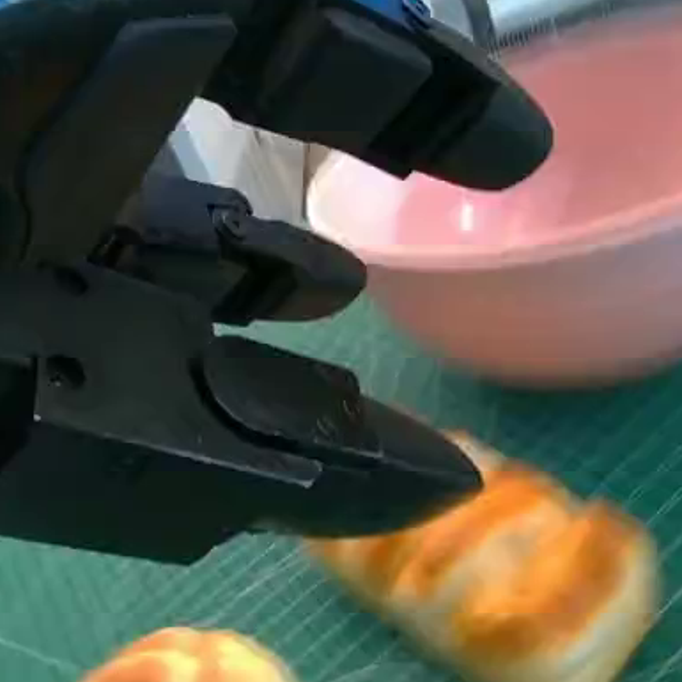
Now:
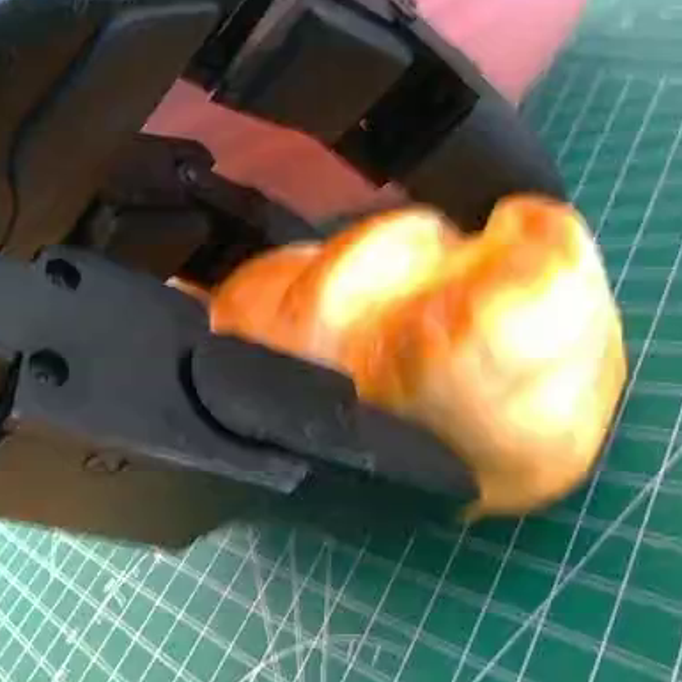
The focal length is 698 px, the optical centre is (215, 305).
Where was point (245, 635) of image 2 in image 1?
[365, 646]
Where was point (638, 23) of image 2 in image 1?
out of view
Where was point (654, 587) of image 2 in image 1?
out of view
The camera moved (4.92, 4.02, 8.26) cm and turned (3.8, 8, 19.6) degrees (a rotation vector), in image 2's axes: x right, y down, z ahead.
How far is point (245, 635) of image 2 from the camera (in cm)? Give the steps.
Same point in image 1: (365, 646)
Lens distortion: small
Without the rotation = (365, 646) rotated by (-3.8, -8, -19.6) degrees = (383, 638)
Disparity in x = 383 - 245 = 138 px
Pixels from centre = 383 - 215 = 168 px
Depth = (focal length * move right - pixels from centre * move ahead) / disparity = (698 * 4.92 - 168 * 8.26) / 138 = (3434.16 - 1387.68) / 138 = 2046.48 / 138 = 14.8 cm
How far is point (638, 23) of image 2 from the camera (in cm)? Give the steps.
Same point in image 1: out of view, so can't triangulate
Estimated depth ~ 20.3 cm
